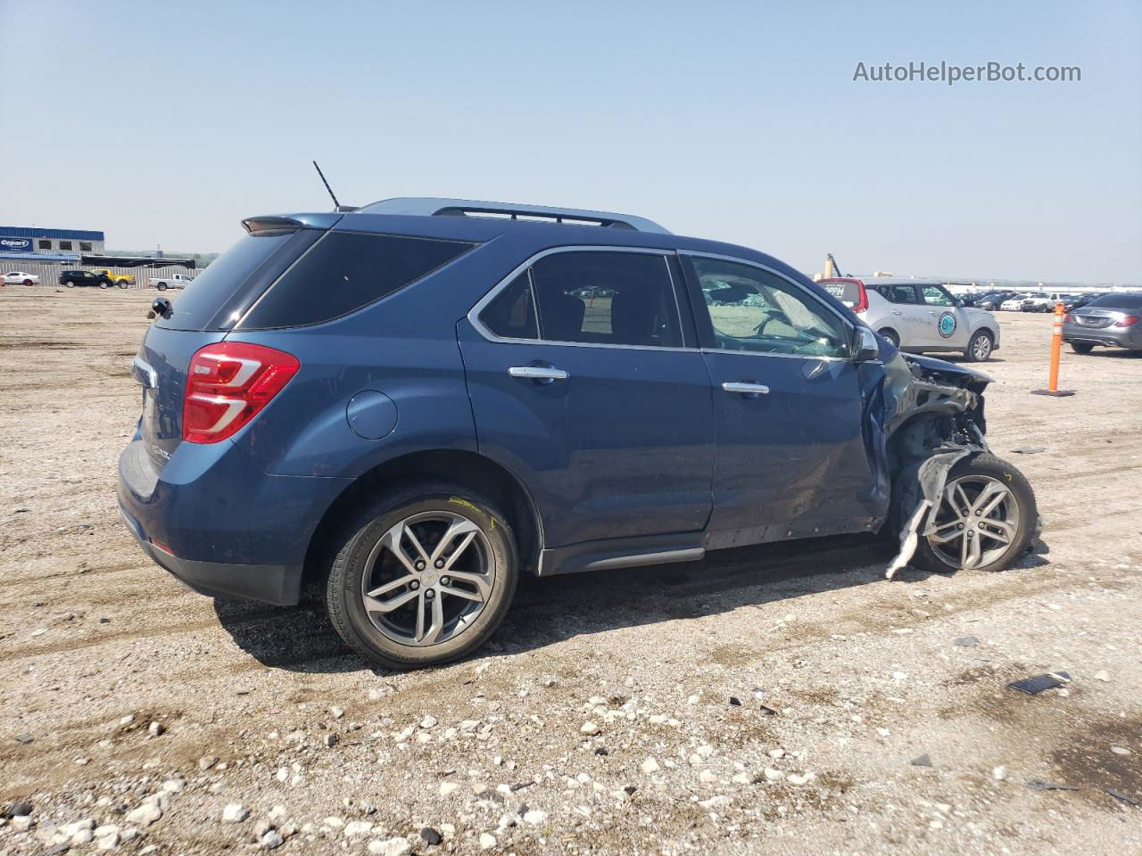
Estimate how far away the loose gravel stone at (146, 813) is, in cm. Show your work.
Opposite edges: (127, 822), (159, 803)
Physical span: about 11.7 cm
Apparent span = sqrt((159 - 127)^2 + (822 - 803)^2) = 37 px
Focal length: about 870 px
Distance from the camera = focal length * physical span / apparent span = 870 * 11.7 / 37 = 275.1 cm
